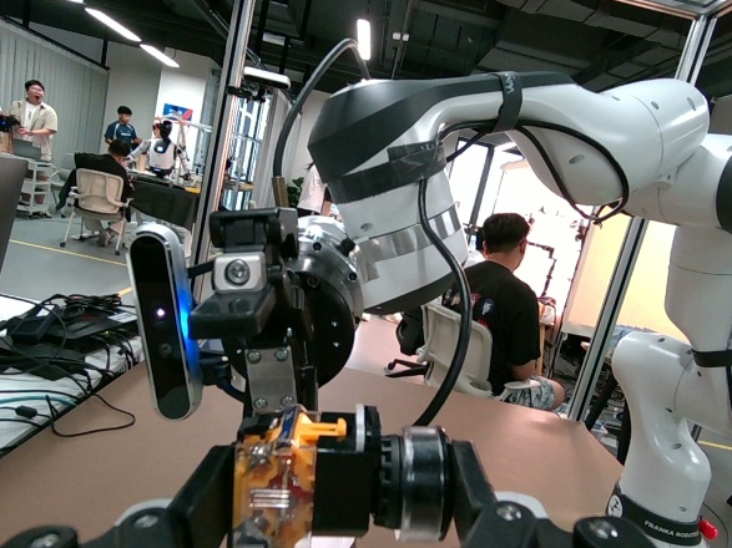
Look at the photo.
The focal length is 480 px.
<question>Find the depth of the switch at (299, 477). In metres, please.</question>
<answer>0.139 metres</answer>
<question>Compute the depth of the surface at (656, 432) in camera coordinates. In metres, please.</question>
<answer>0.738 metres</answer>
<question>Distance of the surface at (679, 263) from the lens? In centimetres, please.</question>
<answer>62.1 centimetres</answer>
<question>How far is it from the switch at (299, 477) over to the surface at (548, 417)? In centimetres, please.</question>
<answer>143.4 centimetres</answer>
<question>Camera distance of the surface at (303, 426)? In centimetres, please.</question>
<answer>15.0 centimetres</answer>
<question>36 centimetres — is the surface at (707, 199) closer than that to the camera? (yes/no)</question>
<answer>No</answer>
